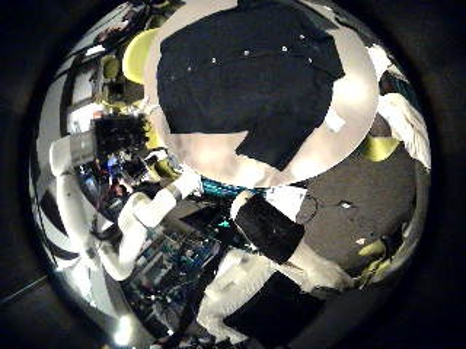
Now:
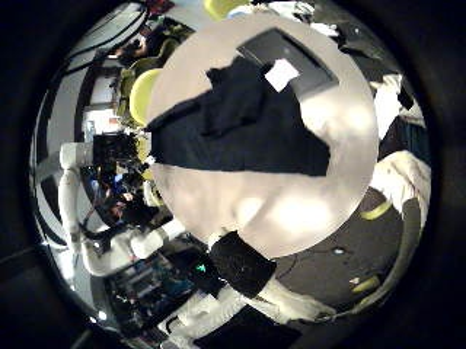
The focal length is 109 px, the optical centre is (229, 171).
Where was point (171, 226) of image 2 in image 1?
[183, 180]
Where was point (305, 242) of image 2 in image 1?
[349, 143]
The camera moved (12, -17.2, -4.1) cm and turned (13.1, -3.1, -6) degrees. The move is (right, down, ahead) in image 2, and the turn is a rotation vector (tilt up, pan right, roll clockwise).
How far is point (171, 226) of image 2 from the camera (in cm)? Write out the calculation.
Same point in image 1: (183, 180)
Lens distortion: too large to triangulate
Depth ≈ 53.4 cm
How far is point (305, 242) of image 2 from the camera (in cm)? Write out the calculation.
Same point in image 1: (349, 143)
Lens distortion: too large to triangulate
Depth ≈ 20.2 cm
